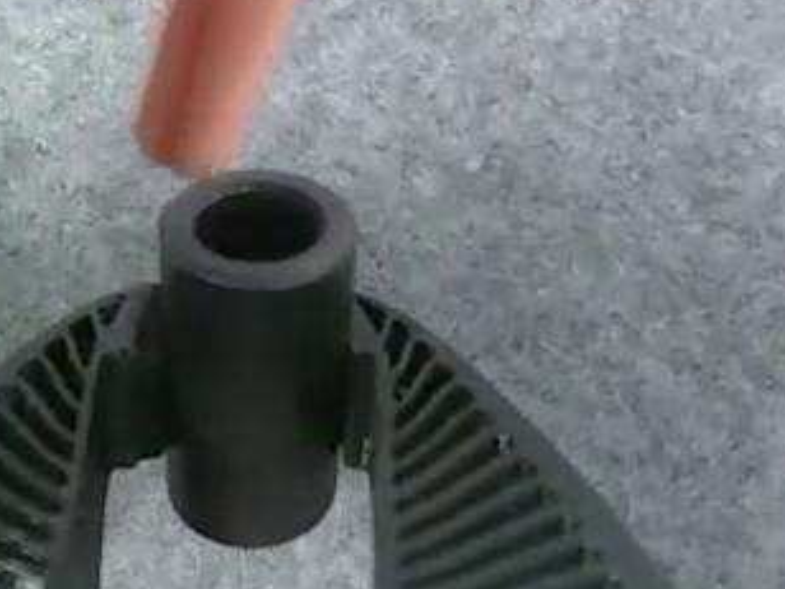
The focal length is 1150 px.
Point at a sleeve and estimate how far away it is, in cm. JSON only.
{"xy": [256, 342], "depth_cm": 10.8}
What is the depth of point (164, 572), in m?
0.21
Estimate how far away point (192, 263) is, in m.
0.11
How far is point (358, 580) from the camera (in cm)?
21.2
